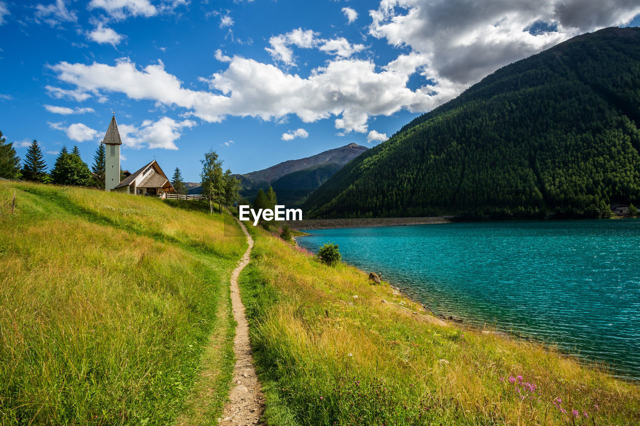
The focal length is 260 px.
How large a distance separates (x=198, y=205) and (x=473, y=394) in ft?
168

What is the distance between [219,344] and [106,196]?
99.2ft

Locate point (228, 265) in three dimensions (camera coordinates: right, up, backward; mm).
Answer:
(-6318, -3615, -18125)

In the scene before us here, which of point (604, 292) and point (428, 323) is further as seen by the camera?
point (604, 292)

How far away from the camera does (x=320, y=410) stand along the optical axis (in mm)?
4246

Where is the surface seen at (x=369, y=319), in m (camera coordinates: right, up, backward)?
(1.67, -3.59, -8.84)

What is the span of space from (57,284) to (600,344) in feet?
63.6

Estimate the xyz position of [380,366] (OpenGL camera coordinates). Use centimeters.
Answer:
(122, -311, -532)

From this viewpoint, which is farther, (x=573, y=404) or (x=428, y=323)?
(x=428, y=323)

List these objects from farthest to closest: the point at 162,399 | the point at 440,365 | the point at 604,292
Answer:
the point at 604,292 > the point at 440,365 > the point at 162,399

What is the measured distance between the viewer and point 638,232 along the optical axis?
163ft

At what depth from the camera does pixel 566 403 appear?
17.3ft

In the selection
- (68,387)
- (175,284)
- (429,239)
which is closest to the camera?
(68,387)

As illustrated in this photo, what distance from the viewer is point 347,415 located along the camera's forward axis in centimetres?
389

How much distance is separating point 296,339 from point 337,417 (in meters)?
2.26

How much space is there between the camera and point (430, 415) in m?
3.78

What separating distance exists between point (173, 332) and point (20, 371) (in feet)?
9.16

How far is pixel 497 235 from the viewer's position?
5906 cm

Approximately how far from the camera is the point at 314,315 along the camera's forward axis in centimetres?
793

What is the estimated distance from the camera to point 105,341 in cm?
500

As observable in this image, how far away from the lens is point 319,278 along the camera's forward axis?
1652cm

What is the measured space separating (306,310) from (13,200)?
19.2 metres

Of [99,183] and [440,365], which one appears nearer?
[440,365]
